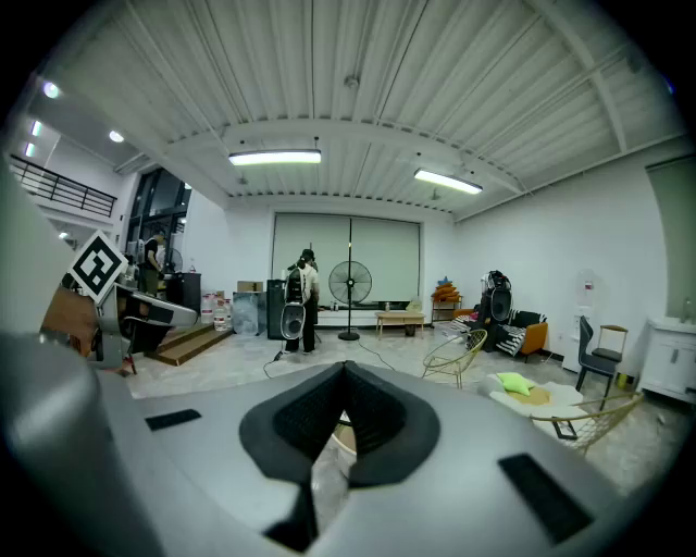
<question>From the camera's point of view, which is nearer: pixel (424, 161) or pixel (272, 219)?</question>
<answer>pixel (424, 161)</answer>
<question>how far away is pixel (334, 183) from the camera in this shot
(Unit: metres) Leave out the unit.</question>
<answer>2.70</answer>
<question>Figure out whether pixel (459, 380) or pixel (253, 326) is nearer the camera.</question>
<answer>pixel (459, 380)</answer>
